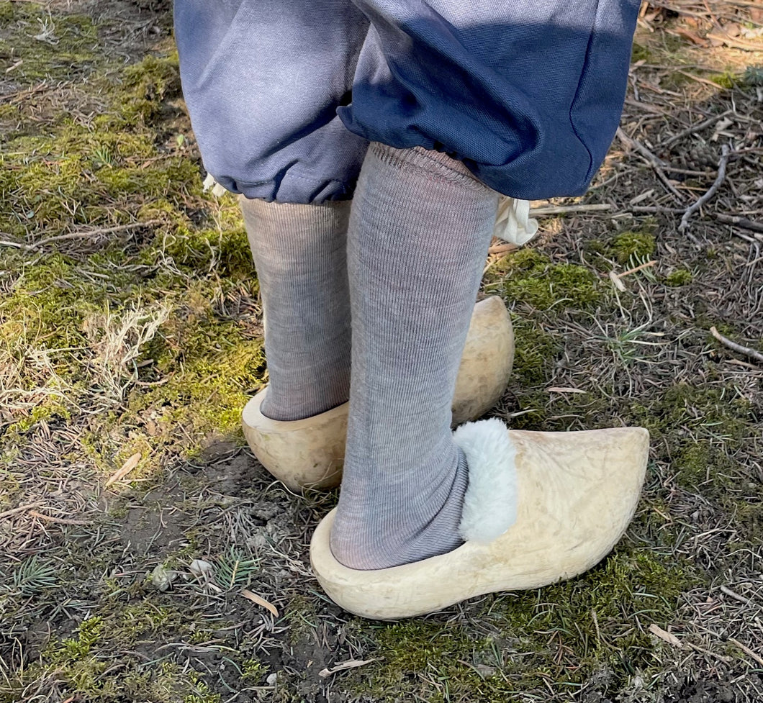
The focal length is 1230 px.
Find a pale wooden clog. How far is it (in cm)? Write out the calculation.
Pixel: (538, 537)
Edge pixels: (344, 609), (646, 462)
Span in pixels = √((646 − 344)² + (609 − 462)²) = 336 px
Real span ≈ 29.9 cm
Distance = focal length × real span / span in pixels = 1230 × 29.9 / 336 = 109.5 cm
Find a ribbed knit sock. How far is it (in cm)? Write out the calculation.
Pixel: (407, 354)
Edge pixels: (392, 564), (422, 150)
Span in pixels = √((422 − 392)² + (564 − 150)²) = 415 px
Real span ≈ 32.8 cm
Distance = focal length × real span / span in pixels = 1230 × 32.8 / 415 = 97.2 cm
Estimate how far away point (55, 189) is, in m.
1.535
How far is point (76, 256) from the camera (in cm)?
145.4
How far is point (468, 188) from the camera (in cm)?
89.4
